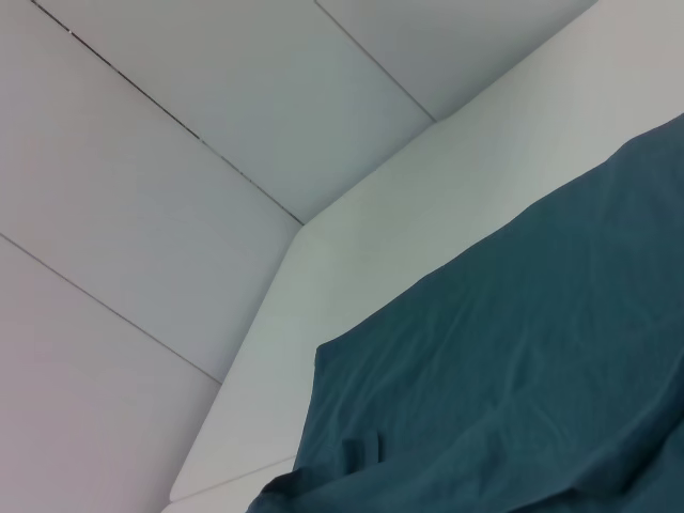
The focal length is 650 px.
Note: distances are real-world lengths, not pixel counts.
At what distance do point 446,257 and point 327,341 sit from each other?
0.21 m

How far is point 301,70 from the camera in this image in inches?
42.16

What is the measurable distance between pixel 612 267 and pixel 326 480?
0.32 metres

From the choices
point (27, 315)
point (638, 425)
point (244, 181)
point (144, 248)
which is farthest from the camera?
point (244, 181)

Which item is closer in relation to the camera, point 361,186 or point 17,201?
point 17,201

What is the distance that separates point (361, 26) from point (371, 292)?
42.0cm

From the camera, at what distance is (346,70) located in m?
1.05

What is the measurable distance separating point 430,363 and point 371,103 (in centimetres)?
59.9

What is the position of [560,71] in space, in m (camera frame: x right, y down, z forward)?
(0.263, -0.234, 0.812)

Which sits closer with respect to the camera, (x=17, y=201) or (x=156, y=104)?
(x=17, y=201)

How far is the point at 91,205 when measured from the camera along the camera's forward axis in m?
1.07

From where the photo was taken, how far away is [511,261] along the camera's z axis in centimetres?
60.8

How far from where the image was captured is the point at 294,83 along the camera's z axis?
109.7cm

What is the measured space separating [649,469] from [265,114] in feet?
3.10

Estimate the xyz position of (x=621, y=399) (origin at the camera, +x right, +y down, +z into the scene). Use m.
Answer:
(0.168, 0.087, 0.403)

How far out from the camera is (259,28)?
1.03 metres

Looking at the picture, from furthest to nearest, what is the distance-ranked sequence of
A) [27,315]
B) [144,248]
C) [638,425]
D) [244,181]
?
[244,181], [144,248], [27,315], [638,425]

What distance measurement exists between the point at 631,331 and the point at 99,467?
80.3 cm

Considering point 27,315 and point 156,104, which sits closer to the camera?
point 27,315

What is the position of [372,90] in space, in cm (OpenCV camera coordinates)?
(3.9, -27.6, 106.3)

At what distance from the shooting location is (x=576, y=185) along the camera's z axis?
0.60 meters

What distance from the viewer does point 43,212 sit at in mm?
1020

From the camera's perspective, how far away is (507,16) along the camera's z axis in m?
0.91
